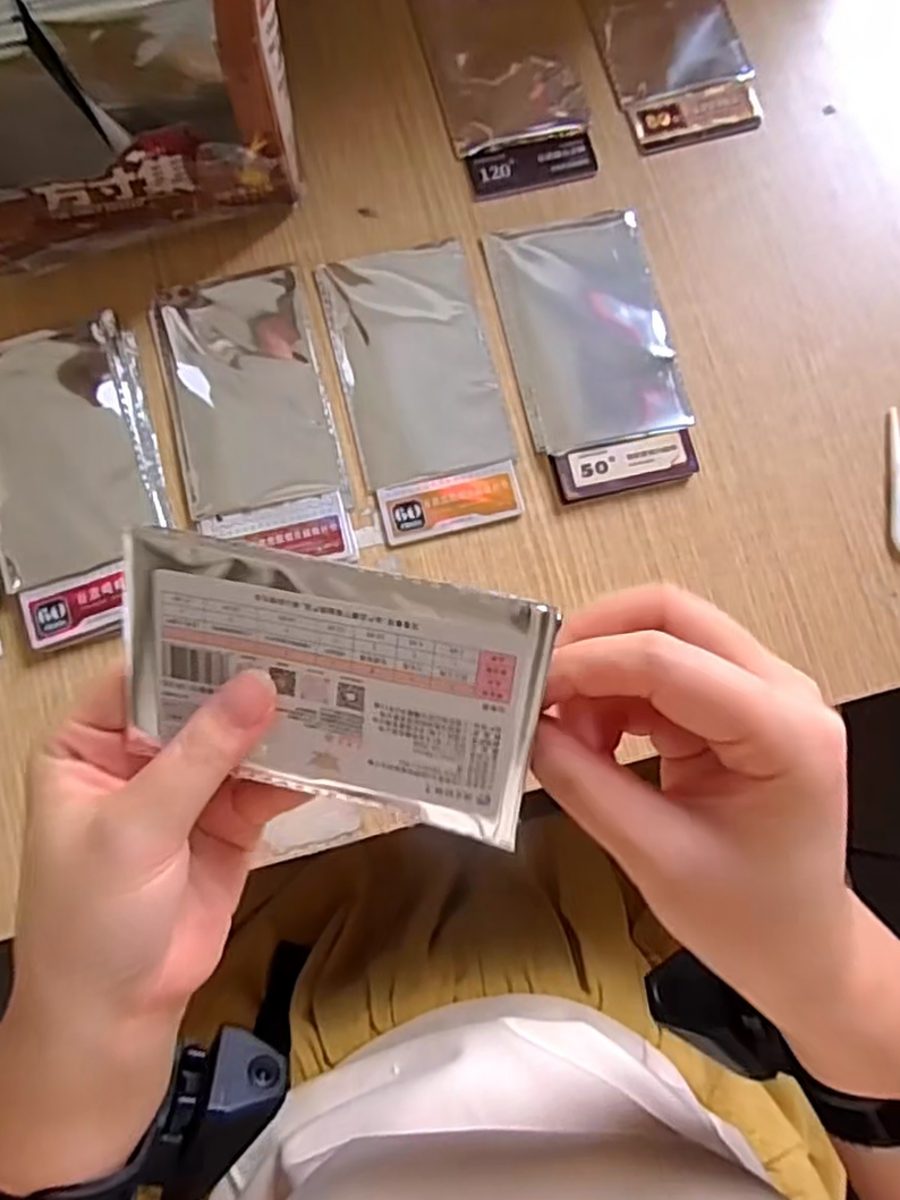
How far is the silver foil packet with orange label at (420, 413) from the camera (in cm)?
36.6
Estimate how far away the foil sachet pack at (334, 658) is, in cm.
20.9
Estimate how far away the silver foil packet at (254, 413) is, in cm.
35.9
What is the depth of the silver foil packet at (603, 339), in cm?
36.7
